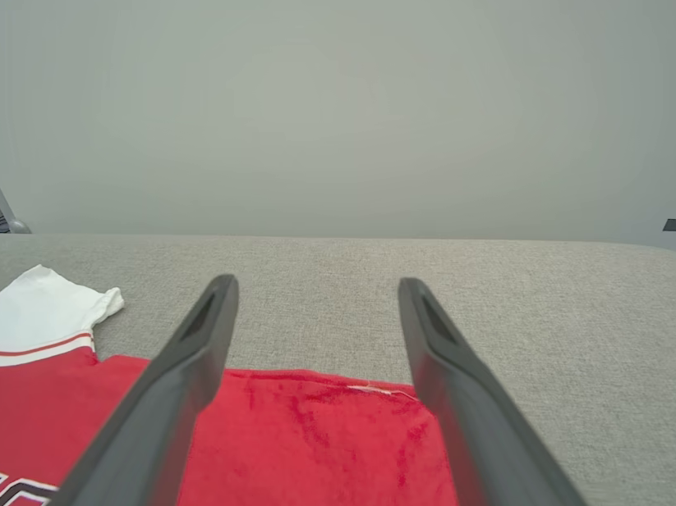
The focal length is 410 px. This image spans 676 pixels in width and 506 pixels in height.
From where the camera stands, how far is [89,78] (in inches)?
22.66

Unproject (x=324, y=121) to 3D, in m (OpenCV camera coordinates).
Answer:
(-0.020, -0.189, 0.577)

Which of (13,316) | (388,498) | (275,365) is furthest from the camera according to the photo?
(13,316)

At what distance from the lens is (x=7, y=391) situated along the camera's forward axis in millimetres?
251

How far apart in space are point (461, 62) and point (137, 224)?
0.596 meters

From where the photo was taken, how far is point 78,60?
1.842 ft

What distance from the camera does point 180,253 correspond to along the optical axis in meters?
0.414

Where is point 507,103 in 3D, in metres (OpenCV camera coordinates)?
(0.220, -0.195, 0.538)

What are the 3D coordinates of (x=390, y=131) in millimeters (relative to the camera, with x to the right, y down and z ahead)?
(74, -172, 574)

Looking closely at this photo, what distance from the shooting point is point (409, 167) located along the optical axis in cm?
60.2

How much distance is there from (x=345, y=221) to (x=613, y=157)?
0.381m

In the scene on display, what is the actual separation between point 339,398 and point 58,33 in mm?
651

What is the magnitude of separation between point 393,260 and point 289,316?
13.0 centimetres

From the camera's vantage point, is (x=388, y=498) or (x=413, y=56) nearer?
(x=388, y=498)

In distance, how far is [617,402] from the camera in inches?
10.13

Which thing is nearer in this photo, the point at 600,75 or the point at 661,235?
the point at 600,75

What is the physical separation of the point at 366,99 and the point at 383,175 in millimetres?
115

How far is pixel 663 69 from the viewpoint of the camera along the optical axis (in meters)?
0.498

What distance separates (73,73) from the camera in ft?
1.883

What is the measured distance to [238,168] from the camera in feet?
2.075

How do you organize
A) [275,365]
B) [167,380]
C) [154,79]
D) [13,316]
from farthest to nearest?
1. [154,79]
2. [13,316]
3. [275,365]
4. [167,380]

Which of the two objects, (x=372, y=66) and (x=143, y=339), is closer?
(x=143, y=339)

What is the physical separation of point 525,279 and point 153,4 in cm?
56.3
